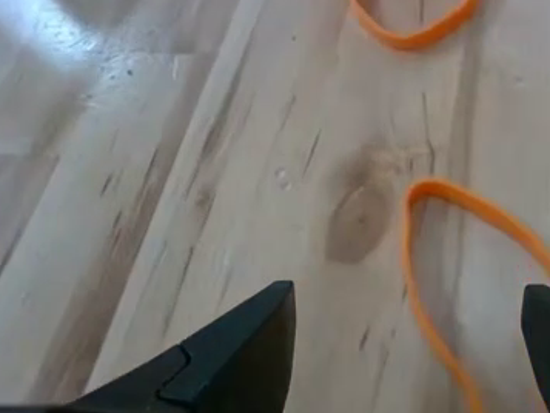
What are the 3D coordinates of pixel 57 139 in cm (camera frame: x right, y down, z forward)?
(-7.6, -2.4, 19.3)

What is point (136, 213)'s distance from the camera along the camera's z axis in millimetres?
167

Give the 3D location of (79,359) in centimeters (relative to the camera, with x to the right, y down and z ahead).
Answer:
(-5.4, 4.3, 14.9)

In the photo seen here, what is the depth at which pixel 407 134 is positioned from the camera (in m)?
0.150

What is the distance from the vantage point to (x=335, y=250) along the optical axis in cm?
14.0

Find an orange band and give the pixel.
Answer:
[470, 307]

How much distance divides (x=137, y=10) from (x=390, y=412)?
0.183 meters

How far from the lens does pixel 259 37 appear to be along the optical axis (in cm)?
18.8

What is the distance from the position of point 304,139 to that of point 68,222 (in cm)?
8.0

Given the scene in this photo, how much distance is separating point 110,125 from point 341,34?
0.088 meters

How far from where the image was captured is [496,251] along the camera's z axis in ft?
0.408

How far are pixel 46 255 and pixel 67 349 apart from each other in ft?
0.110

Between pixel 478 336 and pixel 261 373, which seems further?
pixel 478 336

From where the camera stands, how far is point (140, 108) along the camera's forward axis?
0.619 ft

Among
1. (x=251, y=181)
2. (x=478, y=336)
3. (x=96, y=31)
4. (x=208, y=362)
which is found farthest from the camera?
(x=96, y=31)

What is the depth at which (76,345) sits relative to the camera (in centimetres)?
15.1

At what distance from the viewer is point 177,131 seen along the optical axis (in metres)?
0.178

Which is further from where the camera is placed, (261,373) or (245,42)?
(245,42)
